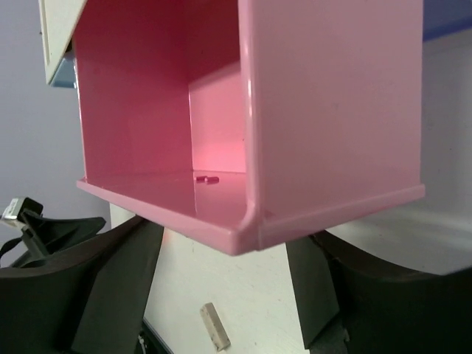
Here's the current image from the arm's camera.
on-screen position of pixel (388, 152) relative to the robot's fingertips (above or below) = Above
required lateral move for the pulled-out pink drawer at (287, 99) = Right
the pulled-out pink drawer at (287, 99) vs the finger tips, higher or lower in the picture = Higher
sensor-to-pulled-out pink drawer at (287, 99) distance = 5.6 cm
